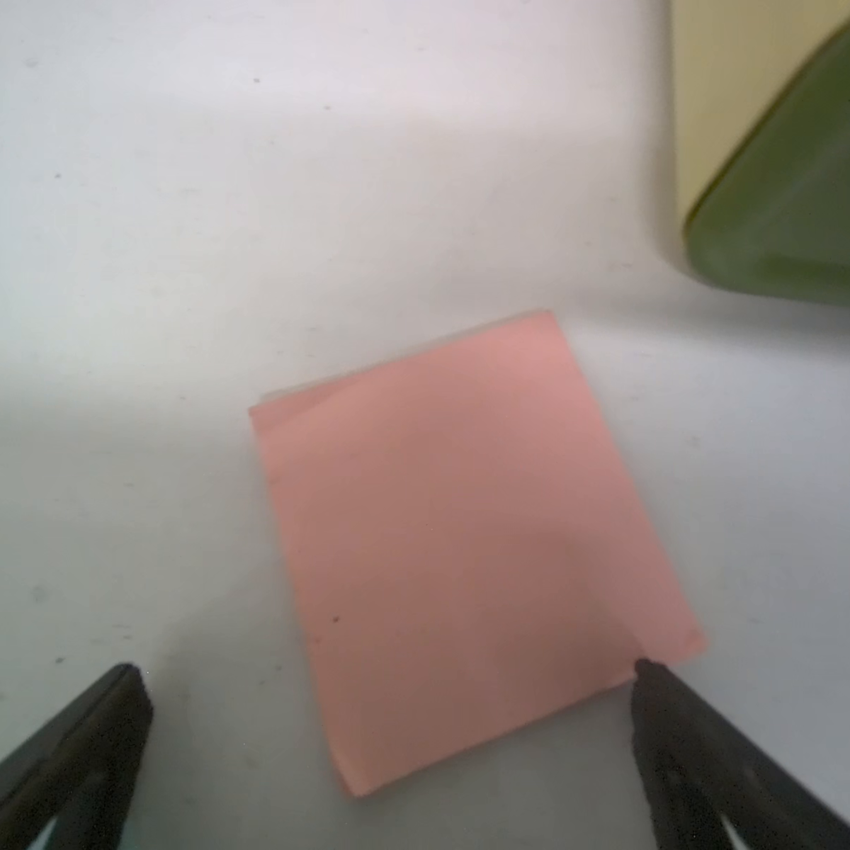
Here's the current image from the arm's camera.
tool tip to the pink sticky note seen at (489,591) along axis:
1.2 centimetres.
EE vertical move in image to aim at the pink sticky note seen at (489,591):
Up.
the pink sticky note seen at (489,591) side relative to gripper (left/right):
Right.
